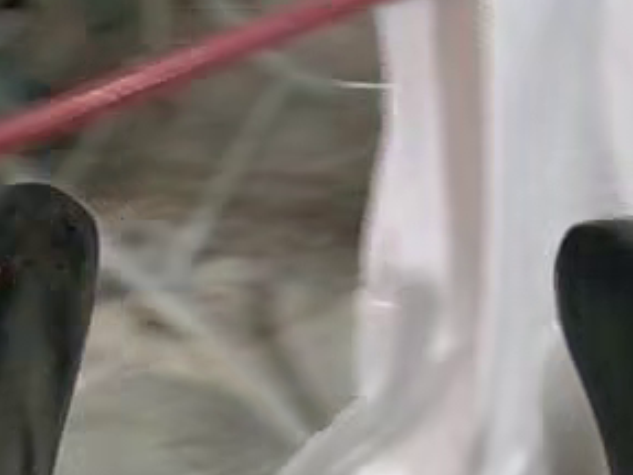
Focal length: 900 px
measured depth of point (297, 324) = 1014 mm
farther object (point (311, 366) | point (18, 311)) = point (311, 366)
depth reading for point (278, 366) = 987 mm
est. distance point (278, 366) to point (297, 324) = 55 mm
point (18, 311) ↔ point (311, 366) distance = 915 mm
